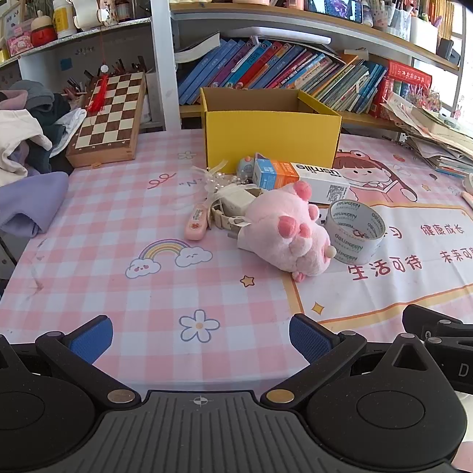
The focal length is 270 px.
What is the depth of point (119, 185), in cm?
46.2
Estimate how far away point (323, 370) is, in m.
0.07
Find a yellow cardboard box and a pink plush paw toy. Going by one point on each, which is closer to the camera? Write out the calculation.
Yellow cardboard box: at (287, 125), depth ≈ 39.5 cm
Pink plush paw toy: at (283, 232), depth ≈ 23.8 cm
Compare the depths: 23.8 < 39.5
Closer to the camera: pink plush paw toy
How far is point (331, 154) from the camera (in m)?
0.43
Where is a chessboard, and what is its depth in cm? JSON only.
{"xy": [107, 133], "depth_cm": 50.4}
